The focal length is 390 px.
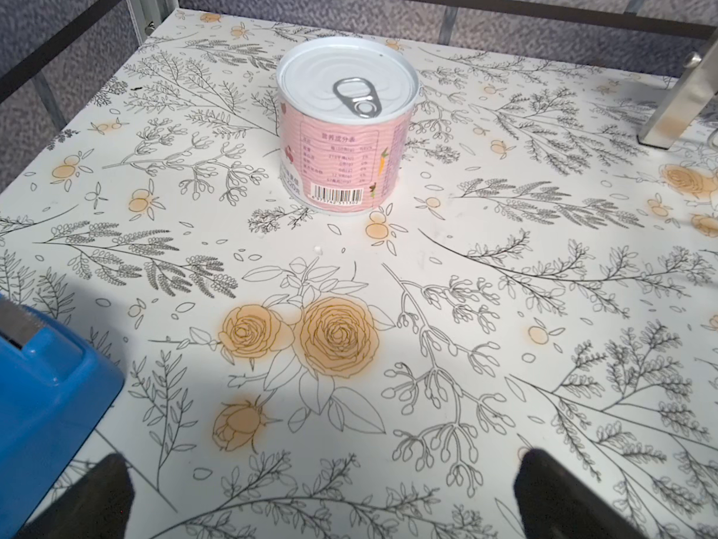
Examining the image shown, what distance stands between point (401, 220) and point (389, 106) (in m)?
0.06

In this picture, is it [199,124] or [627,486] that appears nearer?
[627,486]

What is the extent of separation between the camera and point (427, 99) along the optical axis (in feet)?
1.01

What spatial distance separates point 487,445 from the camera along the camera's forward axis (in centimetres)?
17.2

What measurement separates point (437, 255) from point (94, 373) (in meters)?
0.17

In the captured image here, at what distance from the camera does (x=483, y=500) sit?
0.16 m

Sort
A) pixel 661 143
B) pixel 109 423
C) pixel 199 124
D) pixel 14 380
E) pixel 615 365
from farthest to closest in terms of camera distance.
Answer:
1. pixel 661 143
2. pixel 199 124
3. pixel 615 365
4. pixel 109 423
5. pixel 14 380

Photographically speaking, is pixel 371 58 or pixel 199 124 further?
pixel 199 124

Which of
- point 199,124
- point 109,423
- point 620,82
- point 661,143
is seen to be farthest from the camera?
point 620,82

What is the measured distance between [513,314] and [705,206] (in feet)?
0.54

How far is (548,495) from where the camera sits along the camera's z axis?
3.43 inches

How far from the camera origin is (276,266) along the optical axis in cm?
20.7

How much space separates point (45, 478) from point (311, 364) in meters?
0.11

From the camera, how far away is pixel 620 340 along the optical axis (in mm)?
207

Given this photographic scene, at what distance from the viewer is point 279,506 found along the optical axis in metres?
0.15

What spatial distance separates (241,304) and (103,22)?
329 millimetres

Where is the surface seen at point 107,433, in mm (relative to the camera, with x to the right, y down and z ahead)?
(-101, 61, 153)

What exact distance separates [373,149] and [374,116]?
16 mm

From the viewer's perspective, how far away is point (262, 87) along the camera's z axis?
0.29 metres

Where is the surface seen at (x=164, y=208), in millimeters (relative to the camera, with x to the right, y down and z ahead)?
(-113, -33, 219)

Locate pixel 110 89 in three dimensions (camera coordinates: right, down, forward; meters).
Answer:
(-0.187, -0.126, 0.274)

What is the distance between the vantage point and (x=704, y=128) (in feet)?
1.05

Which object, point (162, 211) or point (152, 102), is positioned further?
point (152, 102)
